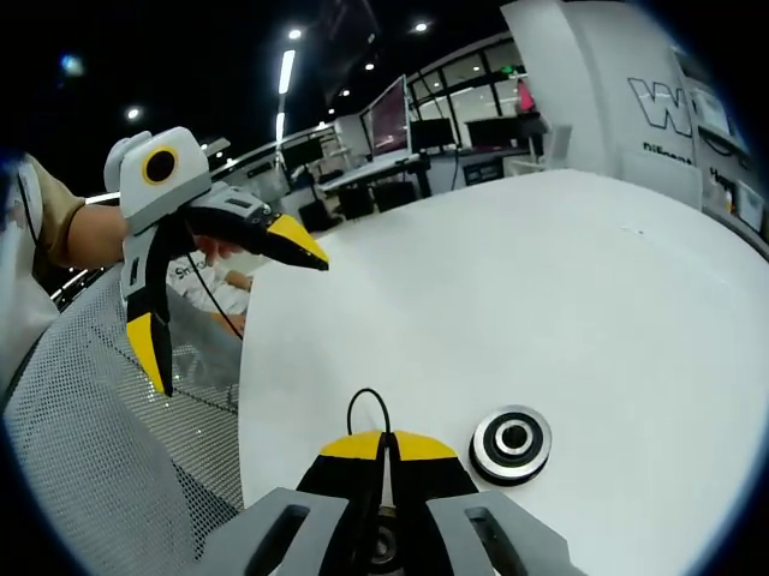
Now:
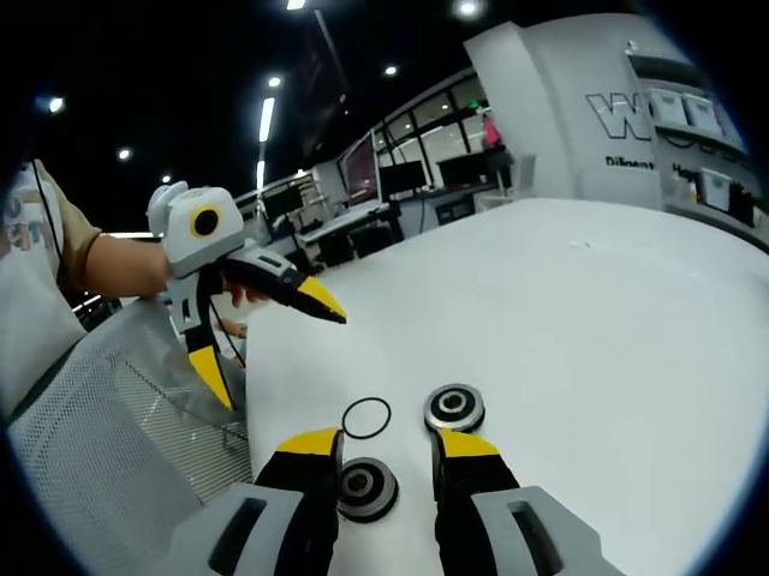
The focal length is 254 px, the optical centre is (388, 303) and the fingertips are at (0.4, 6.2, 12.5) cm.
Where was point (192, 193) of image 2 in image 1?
[153, 137]
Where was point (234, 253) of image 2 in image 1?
[199, 200]
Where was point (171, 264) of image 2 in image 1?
[127, 220]
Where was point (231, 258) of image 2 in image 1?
[194, 205]
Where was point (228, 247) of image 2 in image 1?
[191, 194]
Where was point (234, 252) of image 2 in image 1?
[199, 198]
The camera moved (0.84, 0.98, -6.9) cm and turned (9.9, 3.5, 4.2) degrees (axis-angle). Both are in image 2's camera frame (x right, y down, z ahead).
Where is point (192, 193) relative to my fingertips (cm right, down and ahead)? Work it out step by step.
In image 1: (153, 137)
Lens distortion: too large to triangulate
Estimated depth ≈ 15.1 cm
Right of the camera ≈ -16.4 cm
Down from the camera ≈ -9.2 cm
Offset = (right, down, depth) - fingertips = (-16.4, -9.2, 15.1) - (0.4, 6.2, 12.5) = (-16.8, -15.4, 2.6) cm
Between the fingers? no
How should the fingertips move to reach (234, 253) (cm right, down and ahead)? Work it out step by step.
In image 1: (199, 200)
Lens distortion: too large to triangulate
Estimated depth ≈ 19.9 cm
Right of the camera ≈ -14.0 cm
Down from the camera ≈ -4.5 cm
Offset = (right, down, depth) - fingertips = (-14.0, -4.5, 19.9) - (0.4, 6.2, 12.5) = (-14.4, -10.7, 7.4) cm
Between the fingers? no
